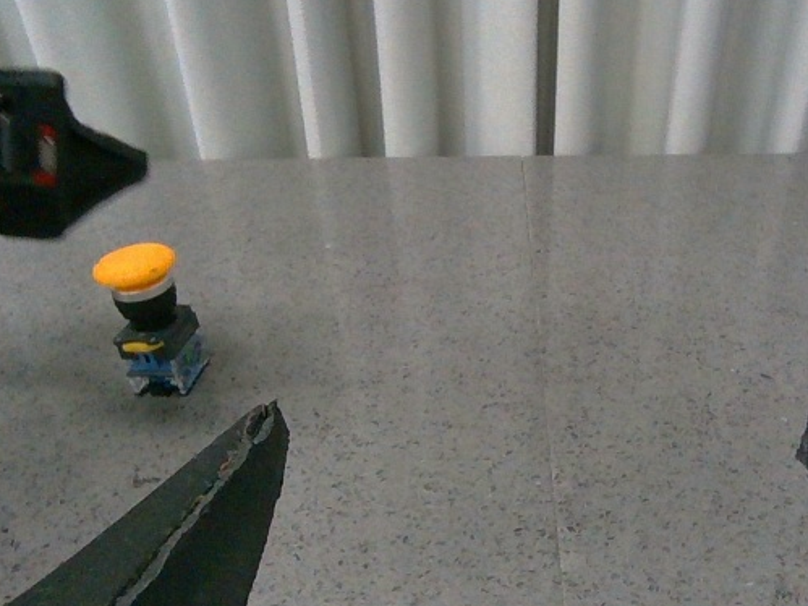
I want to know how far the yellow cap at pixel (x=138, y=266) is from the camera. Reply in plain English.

From the viewpoint of this photo, the yellow cap at pixel (x=138, y=266) is 31.2 cm away.

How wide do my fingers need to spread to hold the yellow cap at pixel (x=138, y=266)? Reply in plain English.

Side to side, the width of the yellow cap at pixel (x=138, y=266) is about 3.6 cm.

